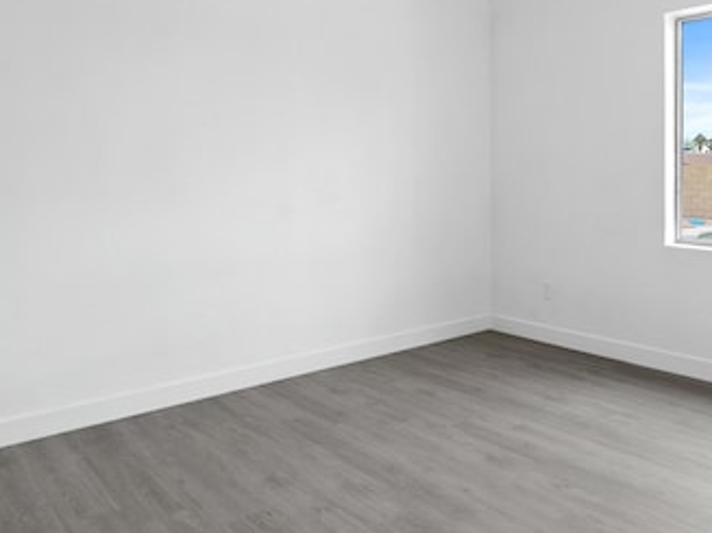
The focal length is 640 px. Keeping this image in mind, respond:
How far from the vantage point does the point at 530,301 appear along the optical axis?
5.01m

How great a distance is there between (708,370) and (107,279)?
3.55m

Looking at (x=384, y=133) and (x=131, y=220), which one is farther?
(x=384, y=133)

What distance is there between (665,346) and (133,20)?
149 inches

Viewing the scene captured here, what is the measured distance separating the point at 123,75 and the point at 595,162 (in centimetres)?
306

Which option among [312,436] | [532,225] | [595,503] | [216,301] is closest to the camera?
[595,503]

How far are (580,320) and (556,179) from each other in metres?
1.07

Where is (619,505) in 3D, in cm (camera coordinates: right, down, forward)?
(105, 94, 253)

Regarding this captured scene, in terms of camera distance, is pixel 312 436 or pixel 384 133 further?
pixel 384 133

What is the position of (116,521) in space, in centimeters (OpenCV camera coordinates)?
(-88, 95, 278)

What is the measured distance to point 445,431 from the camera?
3372 mm

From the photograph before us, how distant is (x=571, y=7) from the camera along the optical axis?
14.2 feet

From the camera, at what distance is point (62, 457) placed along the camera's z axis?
11.1ft

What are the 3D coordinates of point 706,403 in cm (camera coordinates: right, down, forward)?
(199, 78, 346)

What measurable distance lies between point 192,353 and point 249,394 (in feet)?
1.35

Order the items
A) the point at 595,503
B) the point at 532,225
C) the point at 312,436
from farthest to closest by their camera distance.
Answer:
the point at 532,225 > the point at 312,436 > the point at 595,503

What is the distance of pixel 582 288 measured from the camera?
4.56 meters

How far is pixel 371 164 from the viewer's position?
182 inches

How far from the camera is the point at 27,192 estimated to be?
351cm

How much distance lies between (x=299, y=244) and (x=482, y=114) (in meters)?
1.94

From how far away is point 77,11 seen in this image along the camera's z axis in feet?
11.5

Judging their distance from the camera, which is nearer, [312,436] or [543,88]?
[312,436]

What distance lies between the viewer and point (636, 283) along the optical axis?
13.7ft
